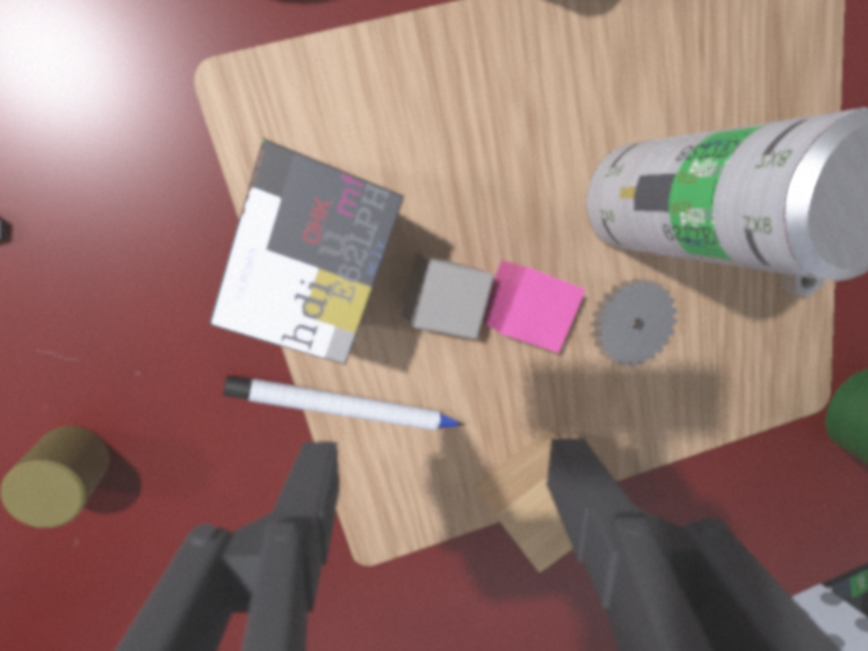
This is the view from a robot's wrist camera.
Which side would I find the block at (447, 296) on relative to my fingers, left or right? right
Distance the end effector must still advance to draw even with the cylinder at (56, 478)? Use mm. 84 mm
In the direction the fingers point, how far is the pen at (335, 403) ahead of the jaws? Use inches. 5.5 in
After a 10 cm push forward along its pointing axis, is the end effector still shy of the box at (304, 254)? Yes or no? no
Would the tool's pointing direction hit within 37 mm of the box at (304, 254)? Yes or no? no
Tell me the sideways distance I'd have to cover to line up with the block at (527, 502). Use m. right by 0.057 m
